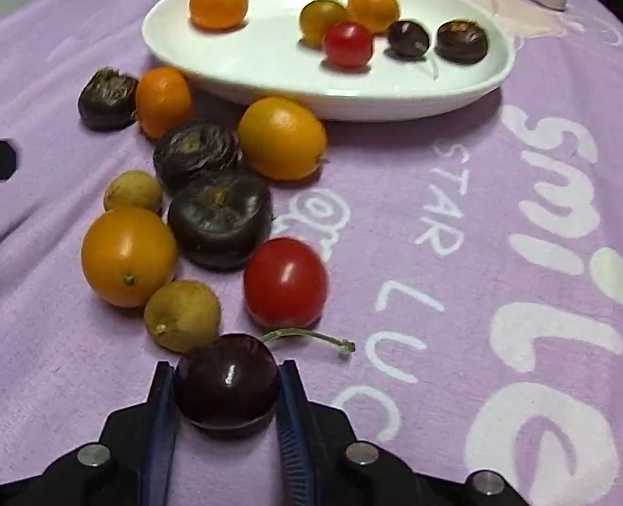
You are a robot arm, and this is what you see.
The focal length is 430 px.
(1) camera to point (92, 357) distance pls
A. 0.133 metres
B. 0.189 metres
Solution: A.
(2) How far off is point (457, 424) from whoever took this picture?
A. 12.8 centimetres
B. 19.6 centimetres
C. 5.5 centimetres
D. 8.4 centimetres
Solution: A.
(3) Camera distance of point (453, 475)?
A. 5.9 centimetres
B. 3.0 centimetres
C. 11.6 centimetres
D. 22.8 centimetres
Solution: C.
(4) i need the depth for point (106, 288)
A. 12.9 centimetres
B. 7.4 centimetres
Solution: A.
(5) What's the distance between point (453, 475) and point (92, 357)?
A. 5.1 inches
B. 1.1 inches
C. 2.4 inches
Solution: A.
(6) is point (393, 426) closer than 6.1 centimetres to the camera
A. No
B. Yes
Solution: A.
